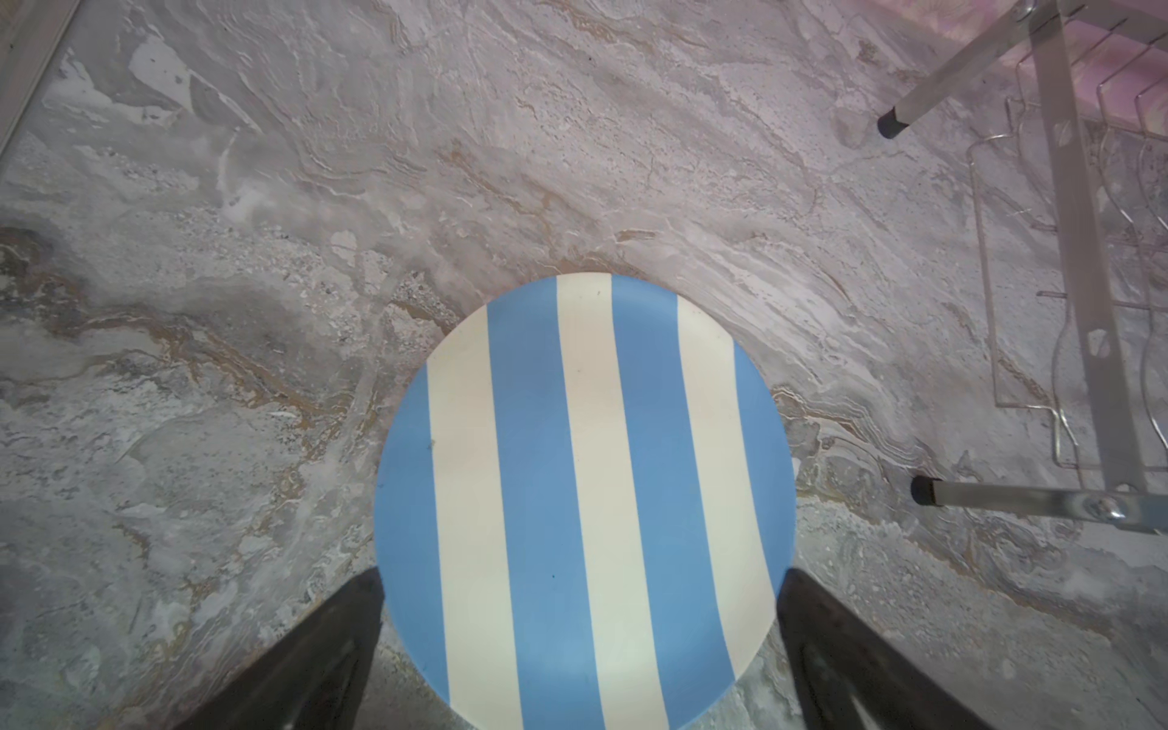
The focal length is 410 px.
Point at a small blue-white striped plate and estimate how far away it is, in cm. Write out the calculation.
Position in the image: (586, 508)
Edges: (375, 501), (794, 501)
Apparent span = 794 − 375 = 419 px
Real span ≈ 20.4 cm
Depth = focal length × real span / apparent span = 410 × 20.4 / 419 = 20.0 cm
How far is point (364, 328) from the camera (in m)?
0.19
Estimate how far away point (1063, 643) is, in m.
0.25
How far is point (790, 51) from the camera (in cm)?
27.7
